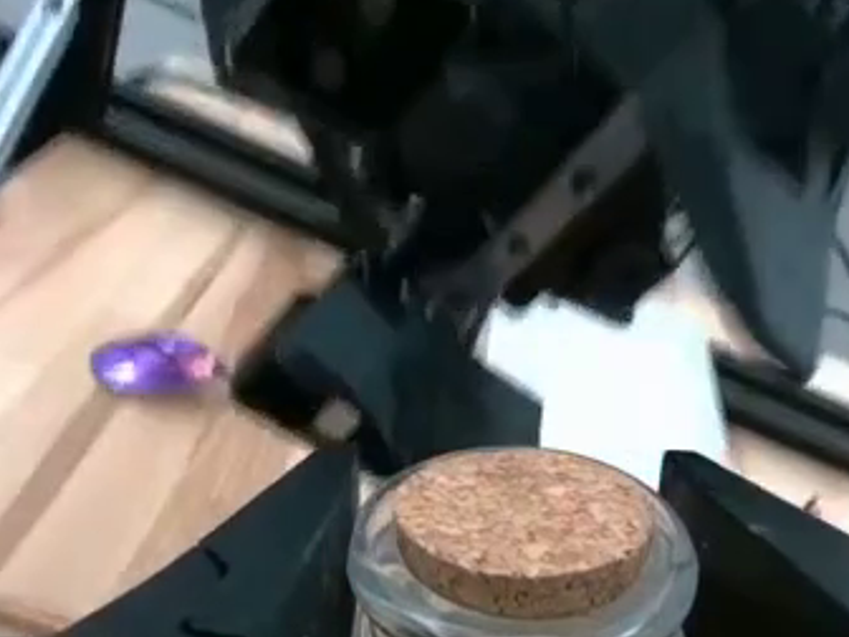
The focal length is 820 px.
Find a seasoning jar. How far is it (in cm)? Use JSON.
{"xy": [524, 554], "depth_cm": 7.8}
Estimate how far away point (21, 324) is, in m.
0.437
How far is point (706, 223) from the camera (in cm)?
11.5
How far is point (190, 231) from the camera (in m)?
0.554
